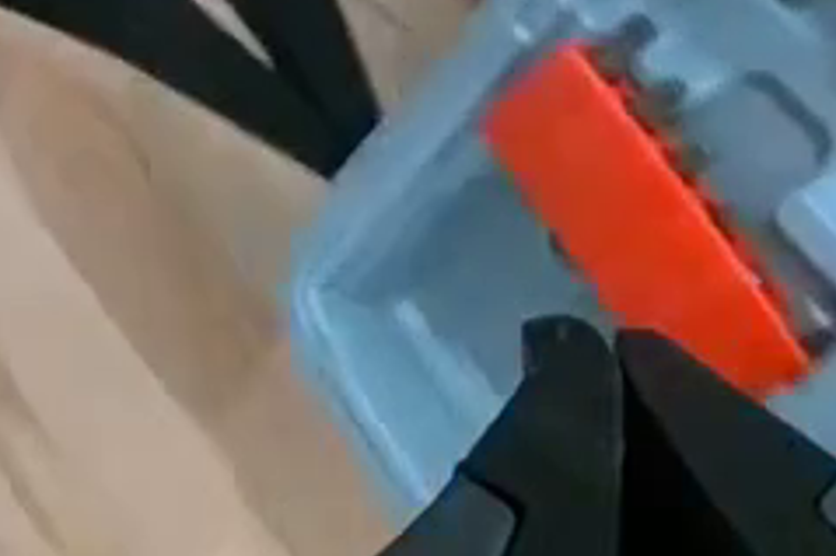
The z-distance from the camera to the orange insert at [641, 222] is 14 centimetres.
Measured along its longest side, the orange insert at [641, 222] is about 5 centimetres.
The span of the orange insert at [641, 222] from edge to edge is 2 centimetres.
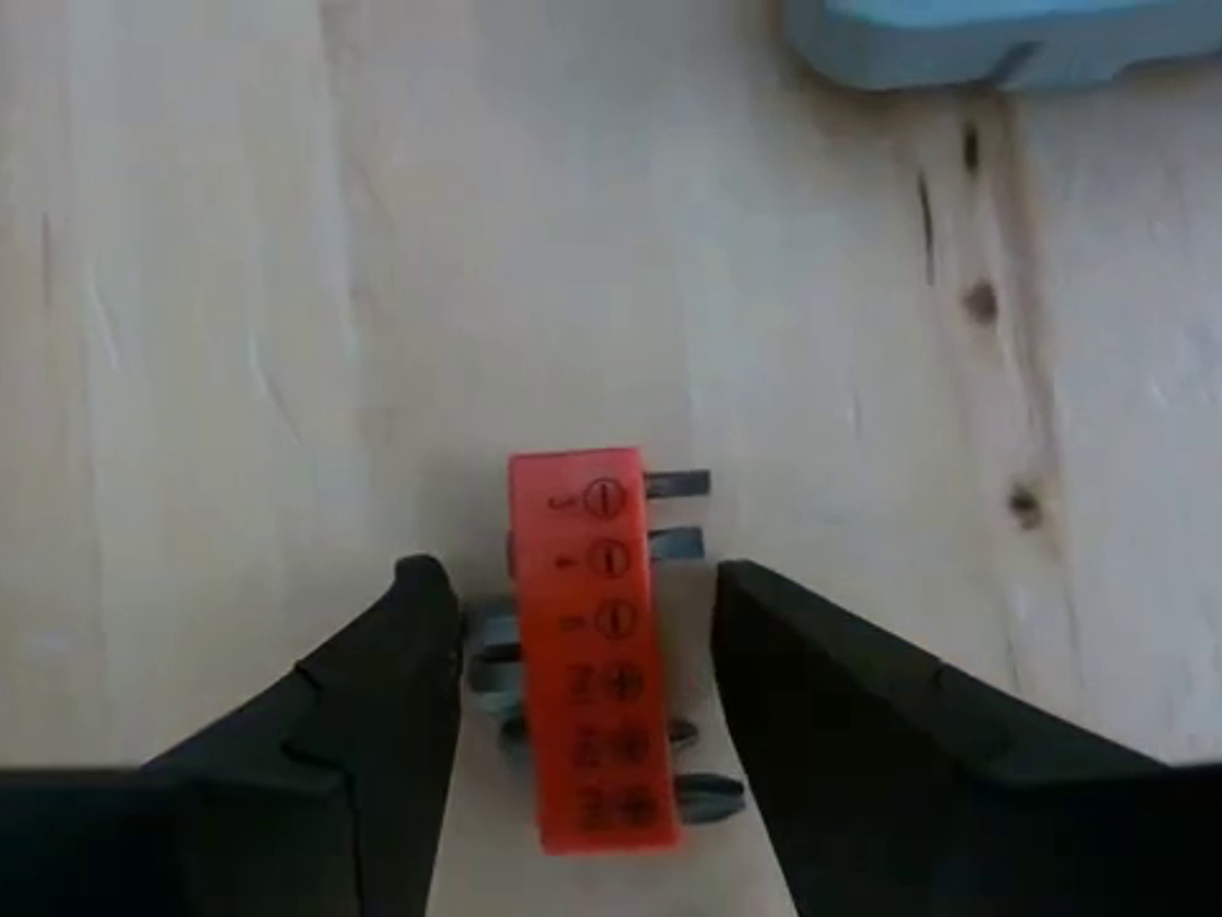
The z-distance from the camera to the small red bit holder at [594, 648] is 9 centimetres.
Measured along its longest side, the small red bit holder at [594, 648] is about 5 centimetres.
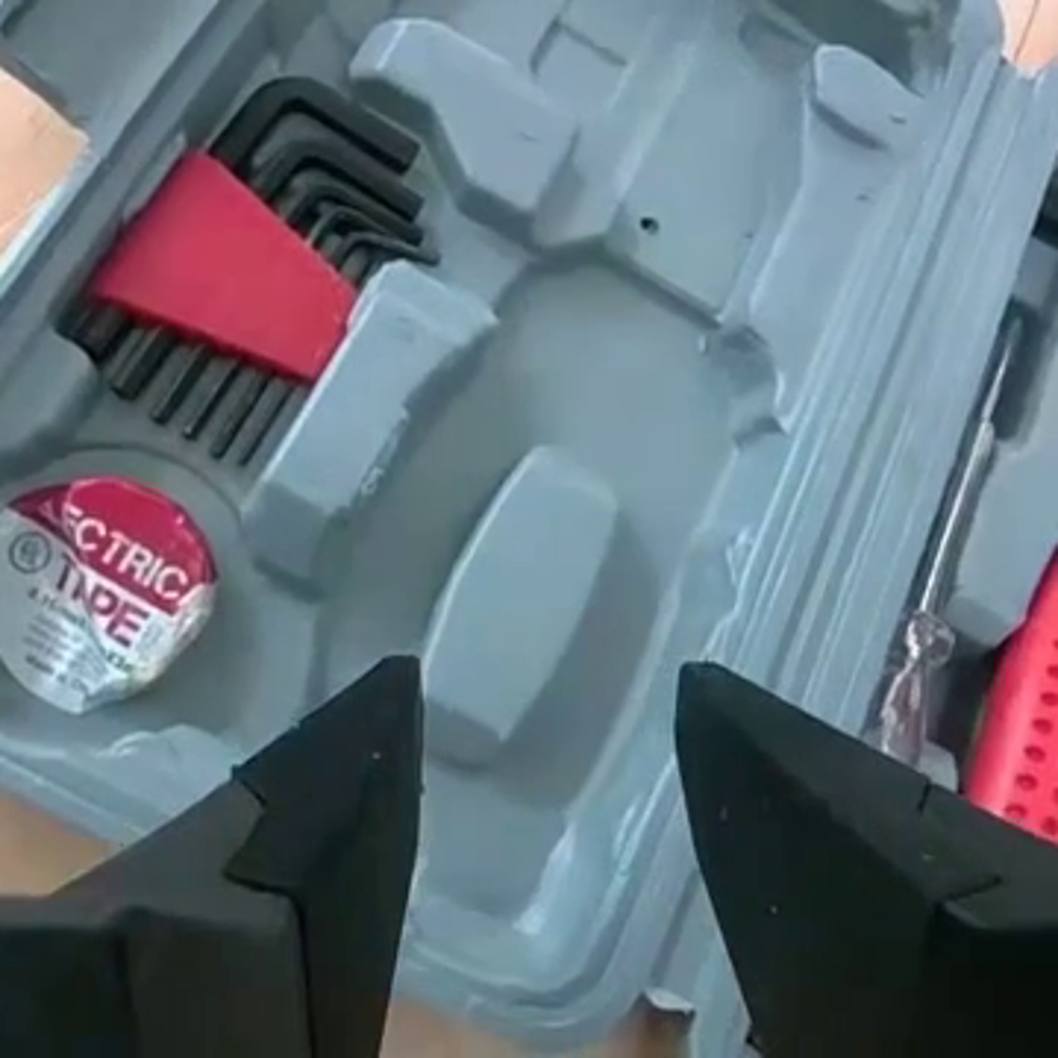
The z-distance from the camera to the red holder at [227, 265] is 15 centimetres.
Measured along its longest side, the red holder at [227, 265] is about 4 centimetres.
